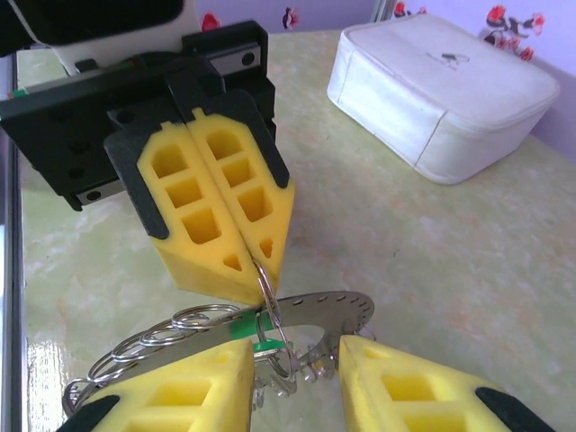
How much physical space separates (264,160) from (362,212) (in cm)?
29.3

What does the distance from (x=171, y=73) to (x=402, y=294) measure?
292 mm

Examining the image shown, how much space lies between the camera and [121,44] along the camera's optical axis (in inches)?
5.10

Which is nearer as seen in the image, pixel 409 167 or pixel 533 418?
pixel 533 418

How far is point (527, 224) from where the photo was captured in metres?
0.427

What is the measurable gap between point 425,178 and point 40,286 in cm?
43.2

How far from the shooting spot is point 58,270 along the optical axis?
11.94 inches

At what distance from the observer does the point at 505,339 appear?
0.323 meters

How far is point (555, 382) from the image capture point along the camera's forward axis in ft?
0.995

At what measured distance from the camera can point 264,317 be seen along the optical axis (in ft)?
0.374

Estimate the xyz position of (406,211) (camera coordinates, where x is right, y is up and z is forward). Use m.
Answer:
(0.136, 0.006, 0.411)

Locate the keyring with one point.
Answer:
[359,309]

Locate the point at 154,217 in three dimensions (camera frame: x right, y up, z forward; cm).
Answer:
(-4.2, 0.0, 10.7)

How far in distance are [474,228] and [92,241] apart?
41.0 centimetres

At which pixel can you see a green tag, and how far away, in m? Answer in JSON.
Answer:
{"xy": [265, 320], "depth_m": 0.112}

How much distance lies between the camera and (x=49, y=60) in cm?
50.1

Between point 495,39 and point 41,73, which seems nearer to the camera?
point 41,73

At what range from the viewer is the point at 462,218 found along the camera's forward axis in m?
0.417

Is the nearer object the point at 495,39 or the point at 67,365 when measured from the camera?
the point at 67,365
